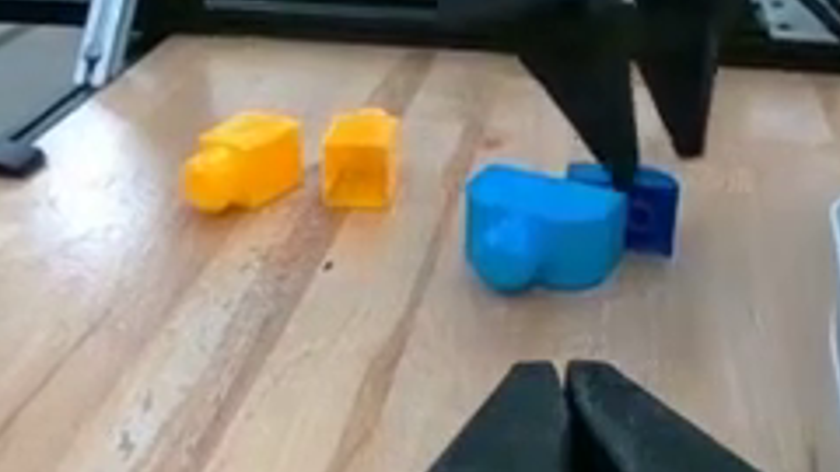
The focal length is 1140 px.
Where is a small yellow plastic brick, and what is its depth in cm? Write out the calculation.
Location: (246, 166)
Opposite edges: (184, 167), (299, 155)
Size in the image = sqrt((299 - 184)^2 + (167 - 155)^2) = 116 px
Actual size ≈ 5.6 cm
Depth = focal length * actual size / size in the image = 1140 * 5.6 / 116 = 55.0 cm
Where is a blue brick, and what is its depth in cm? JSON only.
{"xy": [652, 204], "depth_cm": 49.1}
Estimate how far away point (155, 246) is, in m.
0.497
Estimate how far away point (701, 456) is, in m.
0.082
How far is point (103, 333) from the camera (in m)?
0.431
